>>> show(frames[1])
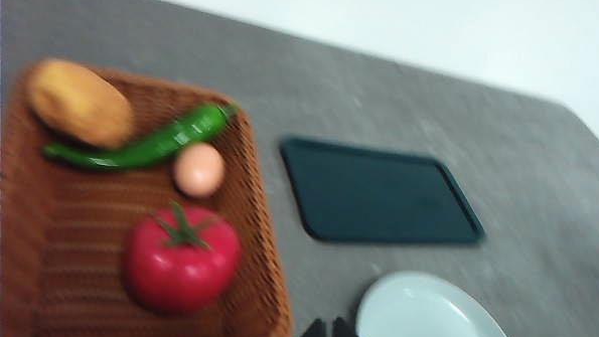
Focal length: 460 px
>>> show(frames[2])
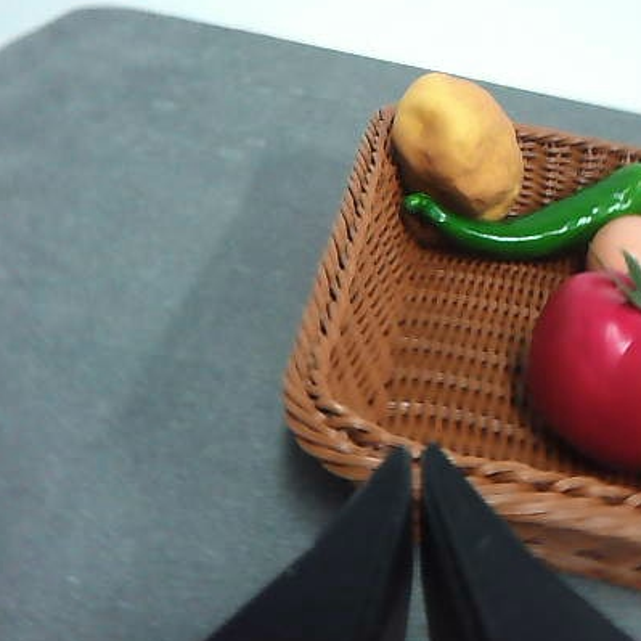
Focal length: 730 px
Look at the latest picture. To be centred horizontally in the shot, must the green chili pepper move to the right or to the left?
Left
